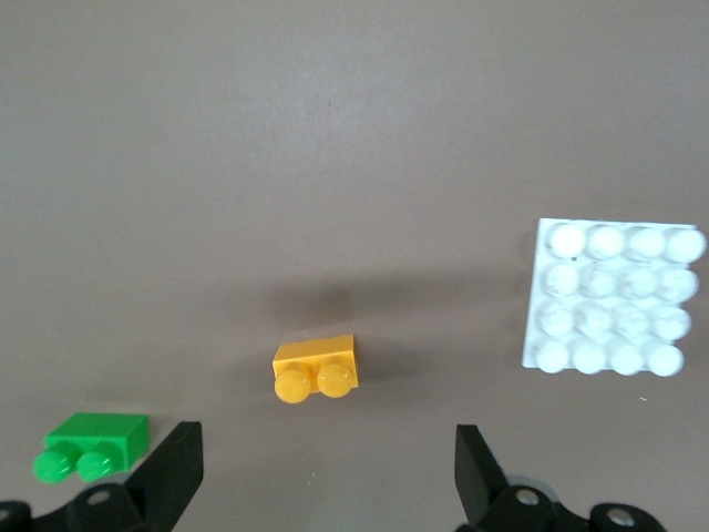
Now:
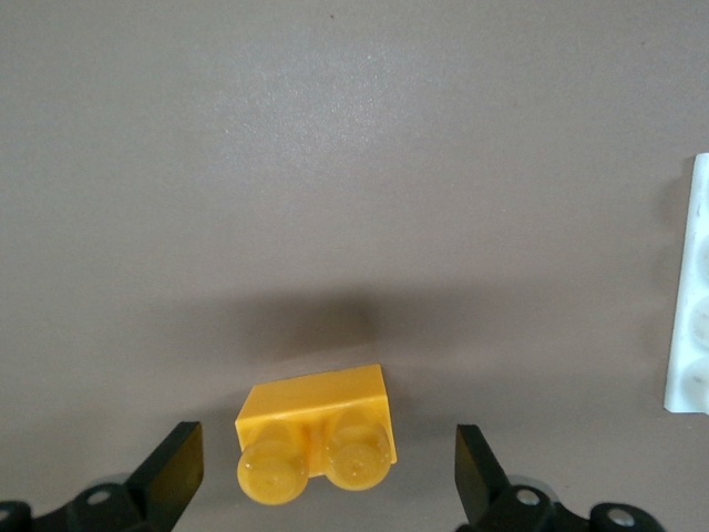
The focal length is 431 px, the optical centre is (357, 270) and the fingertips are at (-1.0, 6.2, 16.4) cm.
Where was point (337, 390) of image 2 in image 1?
[327, 347]
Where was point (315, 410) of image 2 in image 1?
[315, 357]
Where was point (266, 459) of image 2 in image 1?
[289, 379]
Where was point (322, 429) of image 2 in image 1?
[318, 367]
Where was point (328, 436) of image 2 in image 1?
[321, 371]
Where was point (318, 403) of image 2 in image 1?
[317, 354]
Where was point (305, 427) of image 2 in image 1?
[309, 366]
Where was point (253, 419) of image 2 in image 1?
[281, 361]
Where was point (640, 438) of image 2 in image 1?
[507, 382]
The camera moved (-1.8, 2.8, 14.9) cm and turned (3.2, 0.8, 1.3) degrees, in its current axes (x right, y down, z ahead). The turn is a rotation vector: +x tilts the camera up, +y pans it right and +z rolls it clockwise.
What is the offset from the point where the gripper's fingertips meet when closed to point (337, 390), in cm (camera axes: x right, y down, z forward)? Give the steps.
In image 1: (327, 347)
Lens distortion: small
With the camera's turn undone = (327, 347) rotated by (-3.2, -0.8, -1.3) degrees = (323, 373)
Disparity in y = 373 − 390 = -17 px
Pixels from centre = 373 − 270 = 103 px
Depth = (focal length × move down − pixels from centre × move ahead) / disparity = (431 × 2.8 − 103 × 14.9) / (-17) = (1206.8 − 1534.7) / (-17) = -327.9 / (-17) = 19.3 cm
Right of the camera = (x − centre x) × depth / focal length = (337 − 357) × 19.3 / 431 = -0.9 cm
Down from the camera = (y − centre y) × depth / focal length = (390 − 270) × 19.3 / 431 = 5.4 cm
Offset = (right, down, depth) − fingertips = (-0.9, 5.4, 19.3) − (-1.0, 6.2, 16.4) = (0.1, -0.8, 2.9) cm
If I closed now, would that point be between the fingertips? no
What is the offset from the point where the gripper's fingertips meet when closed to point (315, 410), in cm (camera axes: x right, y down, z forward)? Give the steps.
In image 1: (315, 357)
Lens distortion: small, but the shift is too small to rely on once the turn is undone
Depth ≈ 17.3 cm
Right of the camera = (x − centre x) × depth / focal length = (315 − 357) × 17.3 / 431 = -1.7 cm
Down from the camera = (y − centre y) × depth / focal length = (410 − 270) × 17.3 / 431 = 5.6 cm
Offset = (right, down, depth) − fingertips = (-1.7, 5.6, 17.3) − (-1.0, 6.2, 16.4) = (-0.7, -0.6, 0.9) cm
If I closed now, would that point be between the fingertips? maybe
